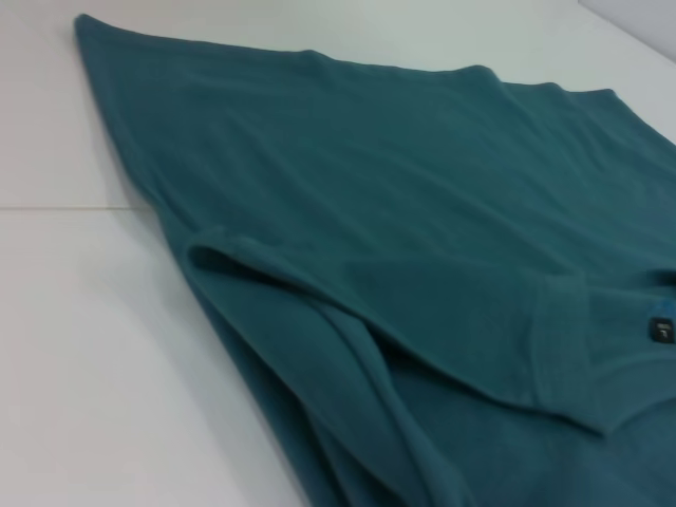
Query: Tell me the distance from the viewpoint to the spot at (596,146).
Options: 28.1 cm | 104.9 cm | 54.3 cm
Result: 54.3 cm
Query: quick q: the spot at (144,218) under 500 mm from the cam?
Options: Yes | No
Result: Yes
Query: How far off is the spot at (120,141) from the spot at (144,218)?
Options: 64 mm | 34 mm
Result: 64 mm
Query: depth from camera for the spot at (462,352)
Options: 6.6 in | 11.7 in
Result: 11.7 in
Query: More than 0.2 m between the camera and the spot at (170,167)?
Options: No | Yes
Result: Yes
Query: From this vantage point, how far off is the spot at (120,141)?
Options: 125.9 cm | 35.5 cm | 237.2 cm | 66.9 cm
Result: 35.5 cm
